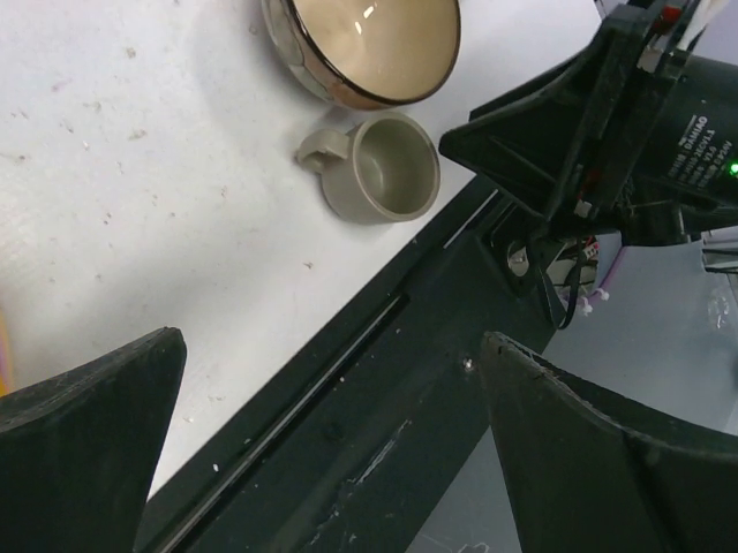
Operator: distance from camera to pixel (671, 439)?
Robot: Approximately 2.8 inches
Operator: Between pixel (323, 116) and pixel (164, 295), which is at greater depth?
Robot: Pixel (323, 116)
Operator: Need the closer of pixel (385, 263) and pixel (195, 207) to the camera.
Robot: Pixel (195, 207)
